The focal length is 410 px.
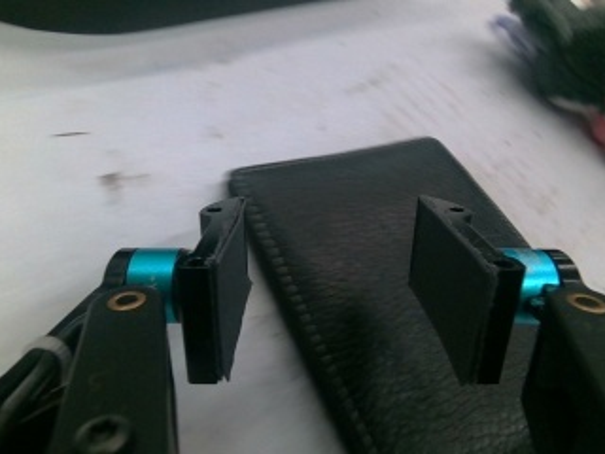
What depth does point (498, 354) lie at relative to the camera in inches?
3.05

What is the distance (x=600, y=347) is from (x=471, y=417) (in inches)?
2.11

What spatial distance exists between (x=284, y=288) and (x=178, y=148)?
0.200 feet

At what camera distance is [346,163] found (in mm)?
159

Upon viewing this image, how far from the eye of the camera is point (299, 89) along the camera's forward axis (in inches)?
7.05

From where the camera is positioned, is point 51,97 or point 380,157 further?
point 380,157

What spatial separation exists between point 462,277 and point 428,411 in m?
0.05

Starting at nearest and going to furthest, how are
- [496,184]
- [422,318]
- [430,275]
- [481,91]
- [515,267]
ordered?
[515,267] → [430,275] → [422,318] → [496,184] → [481,91]

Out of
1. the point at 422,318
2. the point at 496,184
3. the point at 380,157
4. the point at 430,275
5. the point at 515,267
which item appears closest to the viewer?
the point at 515,267

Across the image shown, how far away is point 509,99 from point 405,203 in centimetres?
13.9

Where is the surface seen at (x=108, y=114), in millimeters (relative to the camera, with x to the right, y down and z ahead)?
(-65, -38, 137)

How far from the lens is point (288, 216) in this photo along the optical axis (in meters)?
0.14

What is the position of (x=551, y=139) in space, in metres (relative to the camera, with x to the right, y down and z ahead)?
(0.144, -0.051, 0.239)

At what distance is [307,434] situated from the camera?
0.356 feet

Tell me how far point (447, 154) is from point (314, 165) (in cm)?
7.0

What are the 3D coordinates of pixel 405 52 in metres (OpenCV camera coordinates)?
(0.057, -0.098, 0.229)

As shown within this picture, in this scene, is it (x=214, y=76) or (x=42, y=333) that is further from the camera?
(x=214, y=76)

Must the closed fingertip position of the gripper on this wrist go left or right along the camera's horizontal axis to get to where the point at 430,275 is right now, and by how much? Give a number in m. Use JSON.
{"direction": "right", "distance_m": 0.022}

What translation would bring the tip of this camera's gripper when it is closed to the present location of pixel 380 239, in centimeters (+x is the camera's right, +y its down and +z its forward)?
(1.9, -0.3, 2.8)

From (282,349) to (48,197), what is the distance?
80mm

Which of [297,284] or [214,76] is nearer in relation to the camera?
[297,284]

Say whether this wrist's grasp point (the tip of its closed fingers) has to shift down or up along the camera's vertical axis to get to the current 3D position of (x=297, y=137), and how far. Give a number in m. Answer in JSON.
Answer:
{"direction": "up", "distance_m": 0.043}

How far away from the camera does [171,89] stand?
0.499 ft

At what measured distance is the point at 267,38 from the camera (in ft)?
0.62

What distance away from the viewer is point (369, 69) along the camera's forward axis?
20.7 cm

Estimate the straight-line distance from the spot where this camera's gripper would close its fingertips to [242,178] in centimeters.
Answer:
4.5

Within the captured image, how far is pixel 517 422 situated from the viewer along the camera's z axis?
0.342ft
